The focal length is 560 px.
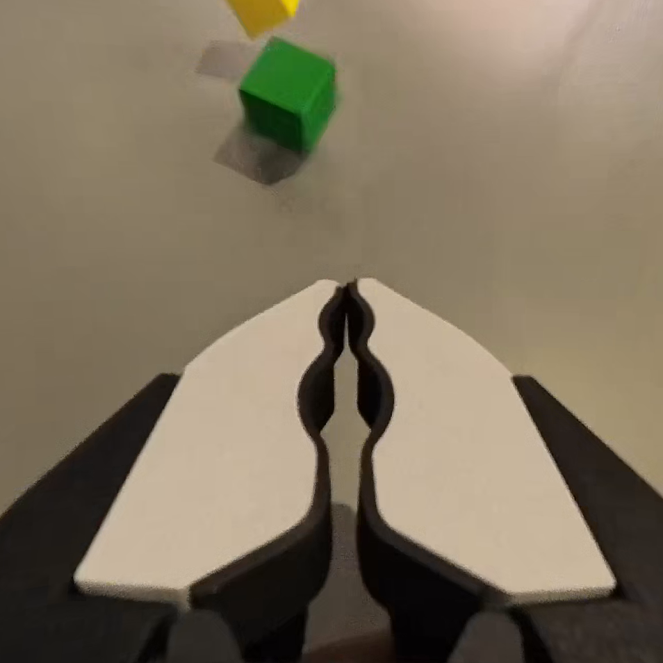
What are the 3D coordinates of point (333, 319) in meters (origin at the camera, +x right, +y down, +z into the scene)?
(0.000, -0.003, 0.114)

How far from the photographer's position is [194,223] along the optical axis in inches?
8.18

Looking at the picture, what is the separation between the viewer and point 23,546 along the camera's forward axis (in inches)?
2.69

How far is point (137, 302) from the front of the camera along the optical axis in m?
0.194

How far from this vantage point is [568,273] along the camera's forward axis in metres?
0.208

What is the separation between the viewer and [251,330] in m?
0.106

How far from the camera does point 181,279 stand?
198mm

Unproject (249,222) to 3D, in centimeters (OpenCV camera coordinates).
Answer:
(-3.0, -4.1, 20.9)

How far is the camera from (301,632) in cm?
15.7

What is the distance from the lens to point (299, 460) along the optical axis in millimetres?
79

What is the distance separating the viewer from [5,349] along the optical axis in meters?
0.185
